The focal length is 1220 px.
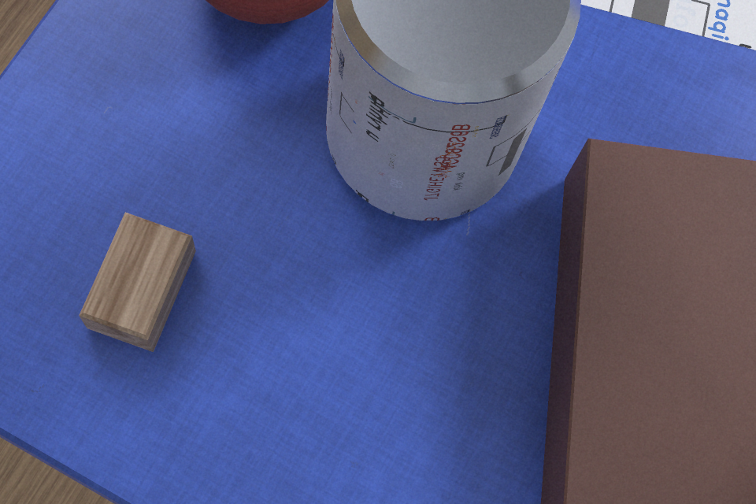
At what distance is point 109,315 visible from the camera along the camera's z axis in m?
0.41

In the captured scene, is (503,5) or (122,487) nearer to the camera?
(503,5)

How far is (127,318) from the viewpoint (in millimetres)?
414

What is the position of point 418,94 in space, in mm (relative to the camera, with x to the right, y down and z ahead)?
(12, -45, 352)

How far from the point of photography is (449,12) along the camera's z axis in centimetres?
35.7

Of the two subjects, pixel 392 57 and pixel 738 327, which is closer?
pixel 392 57

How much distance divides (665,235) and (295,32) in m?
0.16

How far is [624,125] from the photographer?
1.546 feet

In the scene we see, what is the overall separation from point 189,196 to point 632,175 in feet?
0.53

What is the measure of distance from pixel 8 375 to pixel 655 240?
0.23 m

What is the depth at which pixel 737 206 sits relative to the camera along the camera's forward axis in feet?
1.38

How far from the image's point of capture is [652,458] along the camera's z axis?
15.35 inches

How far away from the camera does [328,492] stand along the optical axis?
1.378ft

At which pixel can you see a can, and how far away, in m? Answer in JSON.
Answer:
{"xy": [439, 96], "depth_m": 0.352}

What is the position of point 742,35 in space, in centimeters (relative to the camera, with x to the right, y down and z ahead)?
(14.5, -8.7, 48.7)

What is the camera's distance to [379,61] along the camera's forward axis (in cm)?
35.2

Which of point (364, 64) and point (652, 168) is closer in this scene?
point (364, 64)

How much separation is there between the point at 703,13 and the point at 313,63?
15.8cm
